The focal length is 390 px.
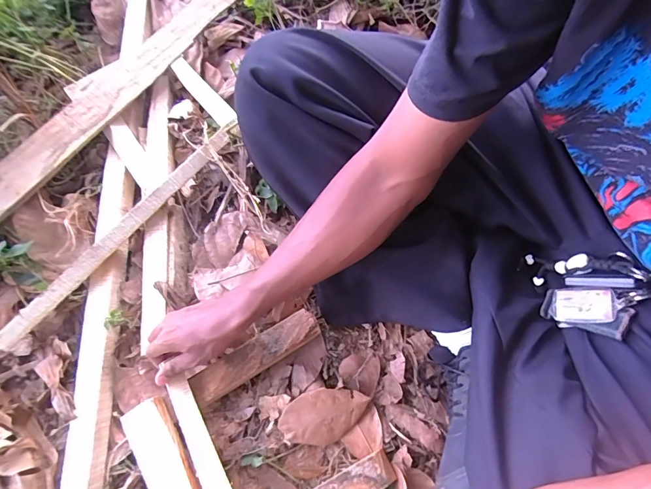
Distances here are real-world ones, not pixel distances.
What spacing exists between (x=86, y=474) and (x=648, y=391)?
61.6cm

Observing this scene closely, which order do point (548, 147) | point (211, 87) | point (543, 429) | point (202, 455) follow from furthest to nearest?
point (211, 87)
point (202, 455)
point (548, 147)
point (543, 429)

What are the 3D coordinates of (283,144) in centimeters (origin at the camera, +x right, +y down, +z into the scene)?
(-4.2, -10.3, 39.7)

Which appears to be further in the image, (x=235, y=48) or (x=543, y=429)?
(x=235, y=48)

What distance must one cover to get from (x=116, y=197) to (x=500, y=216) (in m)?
0.529

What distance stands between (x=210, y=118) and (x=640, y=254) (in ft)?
1.870

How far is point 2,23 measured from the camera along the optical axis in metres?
0.539

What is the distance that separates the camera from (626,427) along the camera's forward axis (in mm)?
331

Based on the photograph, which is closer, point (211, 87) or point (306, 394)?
point (306, 394)

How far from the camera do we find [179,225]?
1.882 ft

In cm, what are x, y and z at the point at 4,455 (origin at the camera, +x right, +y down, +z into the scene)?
(-39.0, 25.6, 47.1)

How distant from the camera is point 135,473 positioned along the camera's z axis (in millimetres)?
482

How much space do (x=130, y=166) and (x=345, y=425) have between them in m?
0.477

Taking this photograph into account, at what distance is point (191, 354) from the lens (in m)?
0.447

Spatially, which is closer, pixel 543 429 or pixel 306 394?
pixel 543 429

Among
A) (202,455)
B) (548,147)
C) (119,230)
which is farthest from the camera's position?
(119,230)

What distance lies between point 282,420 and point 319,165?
0.318m

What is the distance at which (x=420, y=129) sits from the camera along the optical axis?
1.023 feet

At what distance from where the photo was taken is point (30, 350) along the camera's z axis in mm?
532

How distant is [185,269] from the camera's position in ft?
1.838

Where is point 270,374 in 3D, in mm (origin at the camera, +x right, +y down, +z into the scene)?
(-74, 175, 523)

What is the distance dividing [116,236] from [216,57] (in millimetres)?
340

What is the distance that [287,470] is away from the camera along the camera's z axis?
0.491 meters
